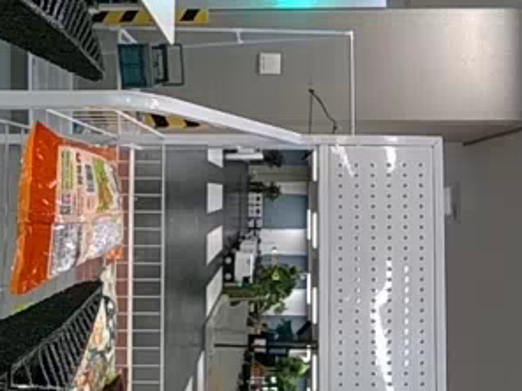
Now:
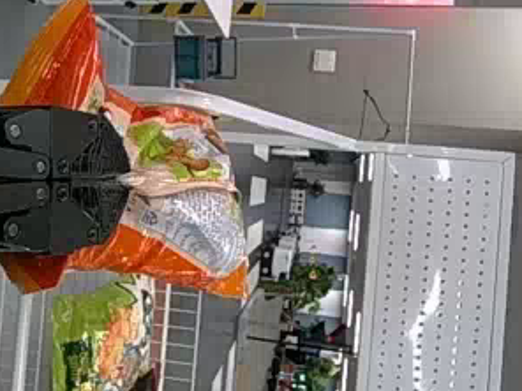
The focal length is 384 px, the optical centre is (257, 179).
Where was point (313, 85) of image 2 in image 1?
[260, 88]
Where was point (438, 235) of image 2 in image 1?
[381, 216]
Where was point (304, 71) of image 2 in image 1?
[251, 75]
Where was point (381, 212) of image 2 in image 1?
[329, 200]
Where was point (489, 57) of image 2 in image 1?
[420, 54]
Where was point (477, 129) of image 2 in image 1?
[415, 121]
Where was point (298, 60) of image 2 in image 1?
[245, 65]
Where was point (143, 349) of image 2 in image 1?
[108, 354]
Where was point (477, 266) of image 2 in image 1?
[417, 242]
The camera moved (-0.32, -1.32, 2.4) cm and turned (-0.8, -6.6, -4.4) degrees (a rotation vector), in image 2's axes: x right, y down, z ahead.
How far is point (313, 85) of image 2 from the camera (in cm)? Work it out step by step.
Match in image 1: (260, 88)
Lens distortion: small
Without the rotation = (260, 88) rotated by (0.8, 6.6, 4.4) degrees = (312, 84)
Disparity in x = 312 − 313 = -1 px, too small to triangulate
Estimated depth ≈ 218.6 cm
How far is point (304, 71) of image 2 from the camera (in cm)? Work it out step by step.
Match in image 1: (251, 75)
Lens distortion: small
Without the rotation = (251, 75) rotated by (0.8, 6.6, 4.4) degrees = (304, 70)
Disparity in y = 70 − 71 = -1 px, too small to triangulate
Estimated depth ≈ 219.3 cm
